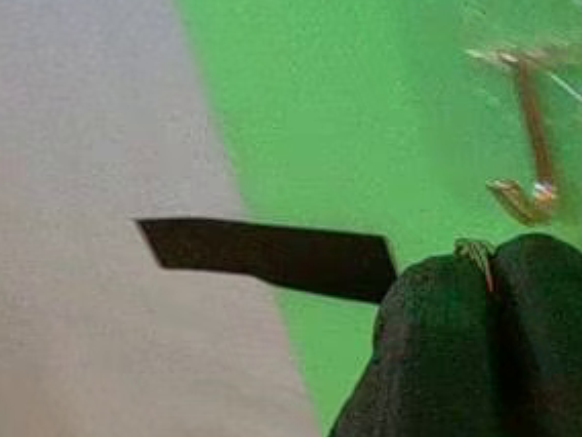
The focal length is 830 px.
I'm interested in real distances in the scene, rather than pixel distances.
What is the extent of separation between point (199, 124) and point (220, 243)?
34mm

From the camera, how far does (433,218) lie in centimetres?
14.3

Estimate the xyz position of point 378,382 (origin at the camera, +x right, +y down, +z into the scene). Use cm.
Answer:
(0.8, 1.4, 7.2)

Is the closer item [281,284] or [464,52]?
[464,52]

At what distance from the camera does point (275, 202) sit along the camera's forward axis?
0.19 metres

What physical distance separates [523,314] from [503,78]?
1.92 inches

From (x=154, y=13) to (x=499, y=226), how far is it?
109 millimetres

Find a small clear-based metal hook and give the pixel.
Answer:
[533, 126]

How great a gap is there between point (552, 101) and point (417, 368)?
5.7cm

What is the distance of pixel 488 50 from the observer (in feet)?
0.39

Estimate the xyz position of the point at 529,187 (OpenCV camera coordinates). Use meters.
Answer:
(0.036, -0.005, 0.121)

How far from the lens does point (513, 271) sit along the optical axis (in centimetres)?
9.0

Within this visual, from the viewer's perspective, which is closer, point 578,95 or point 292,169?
point 578,95

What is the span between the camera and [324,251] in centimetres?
18.1

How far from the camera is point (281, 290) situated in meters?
0.21

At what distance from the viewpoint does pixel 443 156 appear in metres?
0.14

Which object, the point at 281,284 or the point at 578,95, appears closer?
the point at 578,95

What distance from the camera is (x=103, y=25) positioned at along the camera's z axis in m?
0.23
